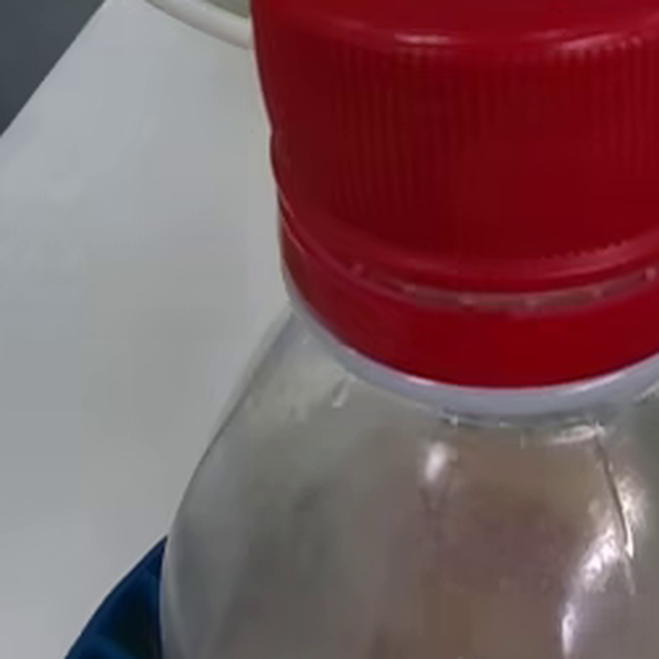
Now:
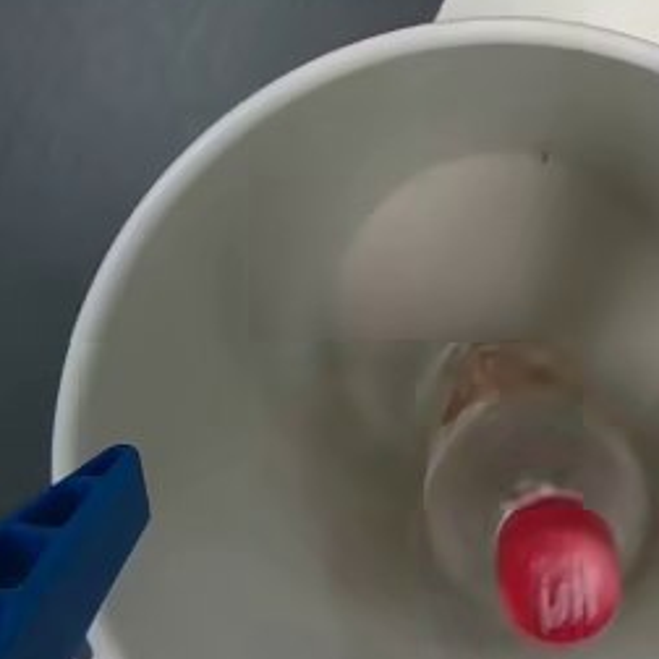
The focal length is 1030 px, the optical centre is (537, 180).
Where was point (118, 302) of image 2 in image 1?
out of view
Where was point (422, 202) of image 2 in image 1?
out of view
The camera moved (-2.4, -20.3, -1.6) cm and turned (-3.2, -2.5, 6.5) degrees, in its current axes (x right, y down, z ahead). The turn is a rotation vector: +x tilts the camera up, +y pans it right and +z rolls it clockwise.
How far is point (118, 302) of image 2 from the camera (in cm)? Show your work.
In image 1: out of view, so can't triangulate
Depth ≈ 23.7 cm
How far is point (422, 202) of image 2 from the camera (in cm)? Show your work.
In image 1: out of view, so can't triangulate
Depth ≈ 46.3 cm
